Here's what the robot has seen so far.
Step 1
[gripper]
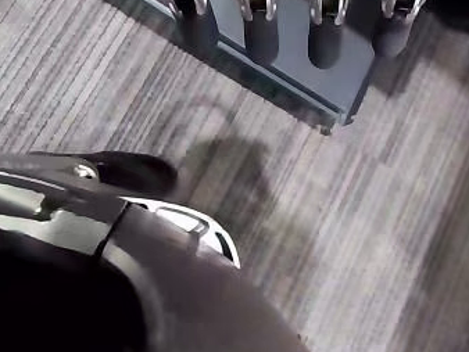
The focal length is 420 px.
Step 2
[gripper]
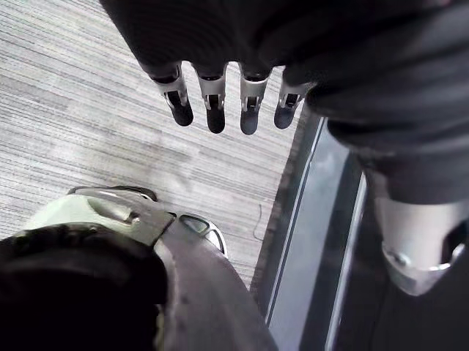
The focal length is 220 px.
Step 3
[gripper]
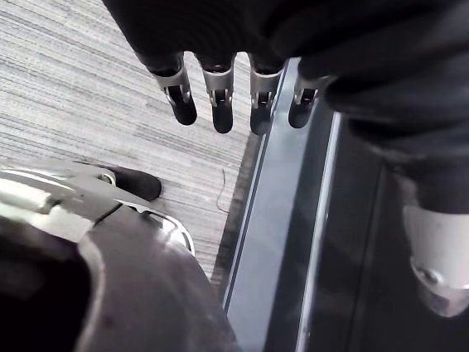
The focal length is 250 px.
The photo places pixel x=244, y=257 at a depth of 0.484 m.
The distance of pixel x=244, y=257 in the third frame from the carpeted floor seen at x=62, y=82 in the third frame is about 0.503 m.
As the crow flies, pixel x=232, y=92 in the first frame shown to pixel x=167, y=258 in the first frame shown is 0.505 m.
